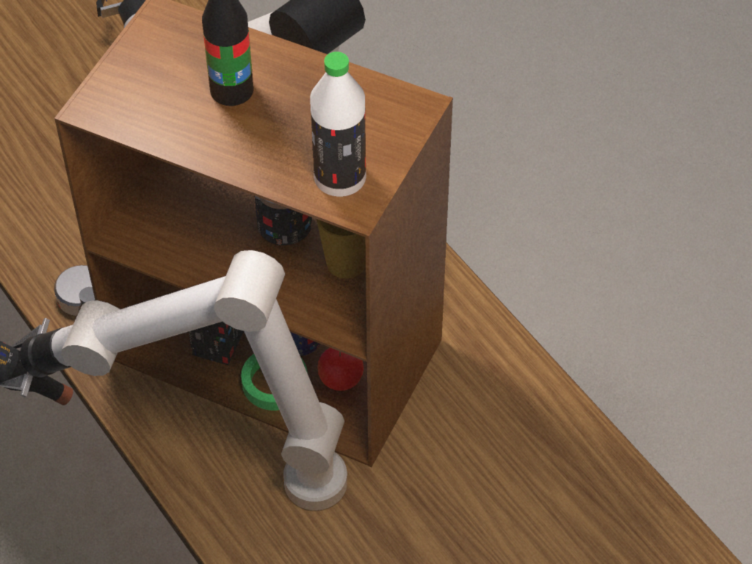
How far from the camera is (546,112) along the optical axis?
14.121ft

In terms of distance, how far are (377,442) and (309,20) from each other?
0.661 metres

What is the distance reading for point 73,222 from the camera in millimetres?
3043

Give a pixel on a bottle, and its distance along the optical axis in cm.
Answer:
[37,383], 271.9 cm

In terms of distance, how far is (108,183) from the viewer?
2.626 metres

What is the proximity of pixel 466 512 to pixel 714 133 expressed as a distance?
1.839 m

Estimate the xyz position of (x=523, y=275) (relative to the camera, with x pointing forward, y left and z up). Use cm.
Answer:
(401.3, -33.4, 1.6)

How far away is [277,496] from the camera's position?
8.940 feet

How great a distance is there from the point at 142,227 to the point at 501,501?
2.256 feet

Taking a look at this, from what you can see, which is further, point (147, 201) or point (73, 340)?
point (147, 201)

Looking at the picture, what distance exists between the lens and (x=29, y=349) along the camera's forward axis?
2.613 m

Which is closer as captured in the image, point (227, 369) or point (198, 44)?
point (198, 44)

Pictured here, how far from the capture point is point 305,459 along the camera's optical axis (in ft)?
8.539

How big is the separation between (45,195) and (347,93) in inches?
41.06

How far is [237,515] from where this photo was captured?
2705mm

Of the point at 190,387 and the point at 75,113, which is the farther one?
the point at 190,387

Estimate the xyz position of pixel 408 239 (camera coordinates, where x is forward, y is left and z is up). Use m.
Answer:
(2.473, -0.046, 0.060)

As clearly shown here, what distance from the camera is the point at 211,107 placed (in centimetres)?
241.7
